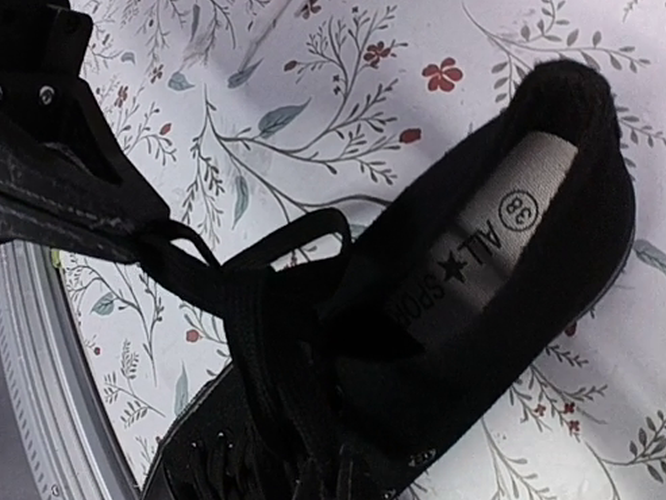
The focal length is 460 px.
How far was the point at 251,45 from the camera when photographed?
9.48 inches

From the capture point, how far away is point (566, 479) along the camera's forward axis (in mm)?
128

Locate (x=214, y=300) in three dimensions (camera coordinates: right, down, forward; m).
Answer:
(-0.025, 0.011, 0.095)

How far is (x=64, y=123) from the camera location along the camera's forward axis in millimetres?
130

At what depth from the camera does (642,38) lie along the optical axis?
132 mm

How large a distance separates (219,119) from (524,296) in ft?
0.66

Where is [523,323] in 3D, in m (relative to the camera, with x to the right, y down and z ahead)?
(0.044, 0.017, 0.100)

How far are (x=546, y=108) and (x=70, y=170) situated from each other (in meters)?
0.11

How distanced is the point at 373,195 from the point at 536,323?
0.320 ft

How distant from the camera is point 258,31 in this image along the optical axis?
24.0cm

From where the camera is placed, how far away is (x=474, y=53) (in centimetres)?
16.9

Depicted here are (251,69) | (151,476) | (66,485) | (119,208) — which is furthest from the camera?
(66,485)

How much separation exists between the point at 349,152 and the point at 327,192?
0.02 m

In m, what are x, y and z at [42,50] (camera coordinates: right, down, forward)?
(-0.098, -0.066, 0.123)

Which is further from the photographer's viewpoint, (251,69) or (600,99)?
(251,69)

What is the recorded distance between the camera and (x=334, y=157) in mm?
199

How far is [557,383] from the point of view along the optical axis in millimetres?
137

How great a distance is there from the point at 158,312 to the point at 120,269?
5.3 cm

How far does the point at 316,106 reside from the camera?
20.9cm

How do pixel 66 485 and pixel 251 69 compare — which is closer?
pixel 251 69

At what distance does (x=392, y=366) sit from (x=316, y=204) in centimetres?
10.4

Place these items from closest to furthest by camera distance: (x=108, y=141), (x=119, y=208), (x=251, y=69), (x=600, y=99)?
(x=600, y=99)
(x=119, y=208)
(x=108, y=141)
(x=251, y=69)

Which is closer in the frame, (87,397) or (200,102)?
(200,102)
